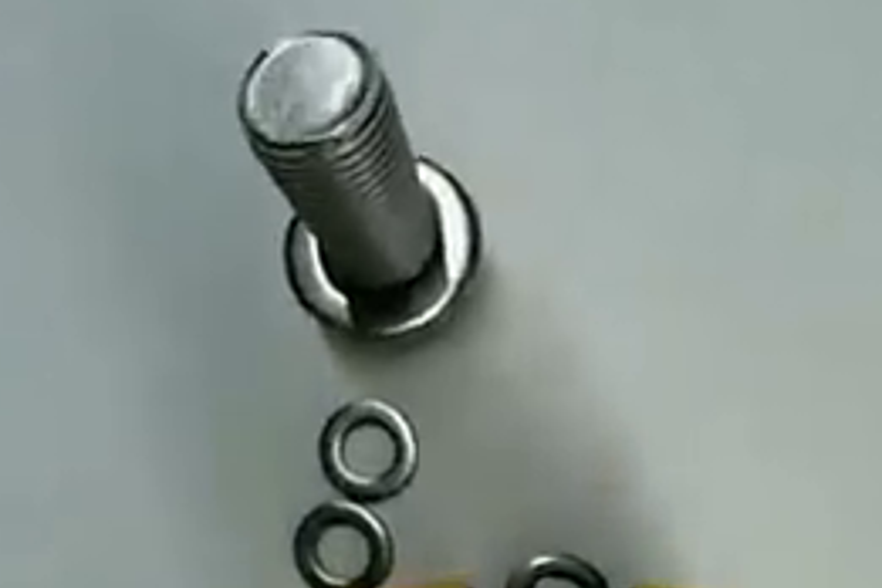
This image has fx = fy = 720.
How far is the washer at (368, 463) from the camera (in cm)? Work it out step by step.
True size ≈ 1.9 cm
Endpoints: (368, 400), (368, 501)
Size in pixels = 501 − 400 = 101 px
Depth = focal length × true size ÷ size in pixels = 720 × 1.9 ÷ 101 = 13.5 cm
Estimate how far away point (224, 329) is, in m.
0.136
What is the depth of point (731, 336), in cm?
13.5
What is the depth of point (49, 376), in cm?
13.3
